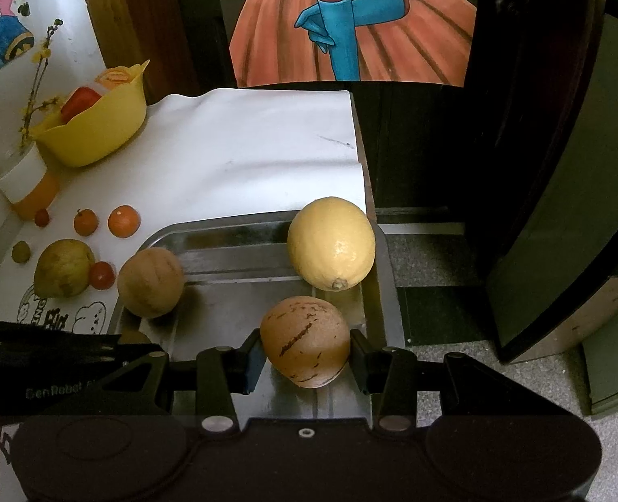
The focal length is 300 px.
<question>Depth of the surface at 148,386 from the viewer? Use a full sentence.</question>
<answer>The estimated depth of the surface at 148,386 from the camera is 66 millimetres.</answer>
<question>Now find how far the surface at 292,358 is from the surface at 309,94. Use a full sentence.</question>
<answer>The distance separating the surface at 309,94 and the surface at 292,358 is roughly 420 millimetres.</answer>
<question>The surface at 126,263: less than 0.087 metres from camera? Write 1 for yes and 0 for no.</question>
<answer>0</answer>
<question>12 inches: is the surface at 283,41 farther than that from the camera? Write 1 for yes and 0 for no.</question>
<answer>1</answer>
